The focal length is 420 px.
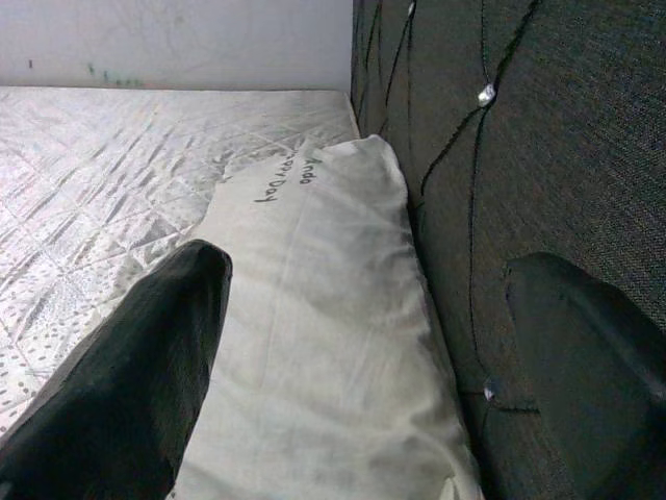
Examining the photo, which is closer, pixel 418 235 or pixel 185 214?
pixel 418 235

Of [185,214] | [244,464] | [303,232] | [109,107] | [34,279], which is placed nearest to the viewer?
[244,464]

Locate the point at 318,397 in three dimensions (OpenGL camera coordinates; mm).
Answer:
(-11, -108, -301)

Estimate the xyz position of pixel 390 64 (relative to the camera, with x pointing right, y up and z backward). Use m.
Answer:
(0.093, 0.302, -0.699)

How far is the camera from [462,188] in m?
0.369

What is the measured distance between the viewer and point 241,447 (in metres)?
0.292

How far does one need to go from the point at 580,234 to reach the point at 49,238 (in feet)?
2.605

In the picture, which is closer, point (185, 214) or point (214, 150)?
point (185, 214)

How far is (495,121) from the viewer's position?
0.306m

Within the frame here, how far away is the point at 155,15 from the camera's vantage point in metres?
1.264

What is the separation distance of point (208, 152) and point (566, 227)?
0.910 meters

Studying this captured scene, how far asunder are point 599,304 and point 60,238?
82.6 cm

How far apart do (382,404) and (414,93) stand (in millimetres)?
398

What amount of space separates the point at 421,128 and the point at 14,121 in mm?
1166

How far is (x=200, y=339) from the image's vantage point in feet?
0.264

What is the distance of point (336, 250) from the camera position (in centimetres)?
42.6

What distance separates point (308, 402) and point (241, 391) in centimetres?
5.4

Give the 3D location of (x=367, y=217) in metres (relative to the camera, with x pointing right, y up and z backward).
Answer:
(0.038, 0.033, -0.489)

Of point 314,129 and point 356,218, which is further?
point 314,129

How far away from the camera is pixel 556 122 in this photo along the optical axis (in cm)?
23.2

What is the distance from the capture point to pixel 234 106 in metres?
1.252

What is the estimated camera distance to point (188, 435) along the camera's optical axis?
0.273 feet

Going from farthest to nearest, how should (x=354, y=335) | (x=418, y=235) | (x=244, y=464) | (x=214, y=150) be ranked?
(x=214, y=150)
(x=418, y=235)
(x=354, y=335)
(x=244, y=464)
